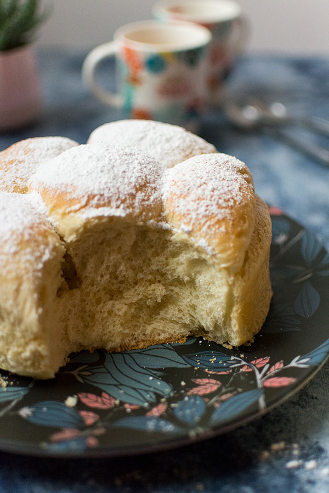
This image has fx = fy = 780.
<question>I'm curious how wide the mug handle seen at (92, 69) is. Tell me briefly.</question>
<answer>I'd estimate 3.8 centimetres.</answer>
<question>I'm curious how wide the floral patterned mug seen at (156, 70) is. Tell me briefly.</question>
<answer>I'd estimate 11.1 centimetres.</answer>
